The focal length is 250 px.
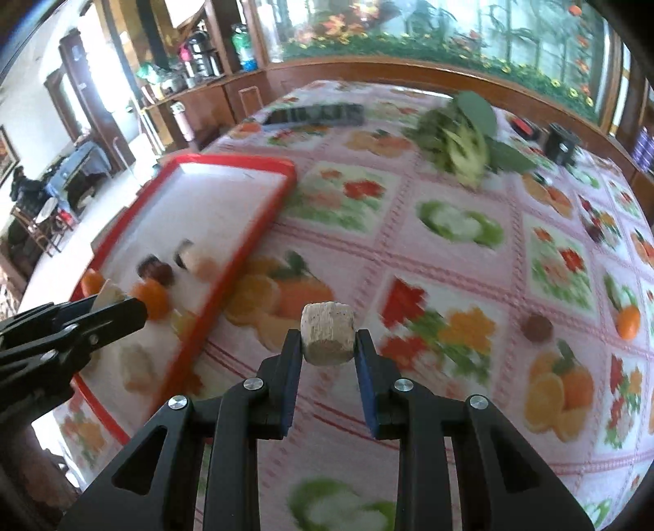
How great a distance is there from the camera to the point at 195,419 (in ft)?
0.203

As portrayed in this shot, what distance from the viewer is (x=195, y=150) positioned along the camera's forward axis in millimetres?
1083

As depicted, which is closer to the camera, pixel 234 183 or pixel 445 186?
pixel 445 186

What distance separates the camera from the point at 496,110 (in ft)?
1.125

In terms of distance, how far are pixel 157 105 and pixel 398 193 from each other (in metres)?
1.894

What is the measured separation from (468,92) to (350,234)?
29.2 centimetres

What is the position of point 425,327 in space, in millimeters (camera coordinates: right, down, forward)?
(69, 37, 159)

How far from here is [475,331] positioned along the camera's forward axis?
15.1cm

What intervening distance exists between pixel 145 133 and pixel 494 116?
88.97 inches

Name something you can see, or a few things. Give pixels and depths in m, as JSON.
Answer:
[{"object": "fruit-print tablecloth", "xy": [450, 253], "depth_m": 0.187}, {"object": "red-rimmed tray", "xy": [262, 229], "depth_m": 0.207}]

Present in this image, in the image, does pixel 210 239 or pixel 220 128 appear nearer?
pixel 210 239

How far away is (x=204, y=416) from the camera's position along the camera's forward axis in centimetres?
6.4

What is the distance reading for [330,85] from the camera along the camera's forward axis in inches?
18.10

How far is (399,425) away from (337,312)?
0.194ft

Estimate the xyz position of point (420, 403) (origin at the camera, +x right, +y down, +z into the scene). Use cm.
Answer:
(3.0, 4.1, 6.6)

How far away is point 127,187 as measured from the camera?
6.649ft

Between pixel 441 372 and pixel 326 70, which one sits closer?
pixel 441 372

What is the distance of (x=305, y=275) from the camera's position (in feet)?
0.643
